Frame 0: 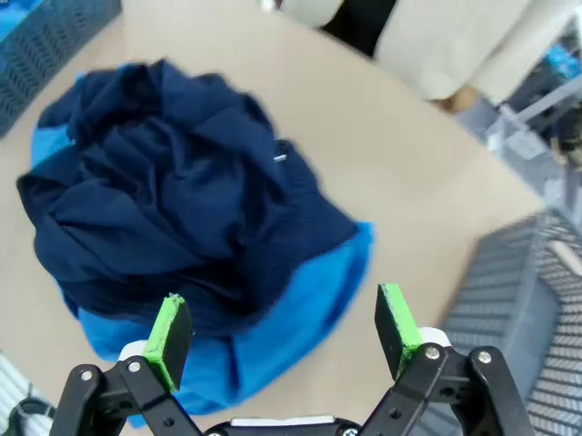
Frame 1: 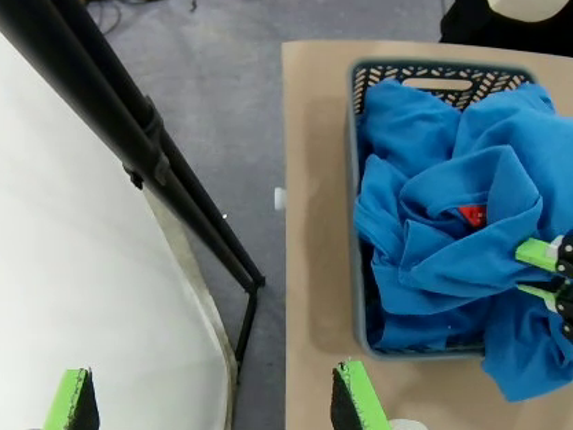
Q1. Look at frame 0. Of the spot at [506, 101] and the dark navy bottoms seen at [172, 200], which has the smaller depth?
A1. The dark navy bottoms seen at [172, 200]

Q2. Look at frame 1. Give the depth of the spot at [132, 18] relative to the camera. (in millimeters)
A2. 1661 mm

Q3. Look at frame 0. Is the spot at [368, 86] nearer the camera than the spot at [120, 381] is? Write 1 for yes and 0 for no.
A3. 0

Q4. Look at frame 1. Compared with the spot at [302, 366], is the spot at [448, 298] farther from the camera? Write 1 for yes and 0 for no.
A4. 0

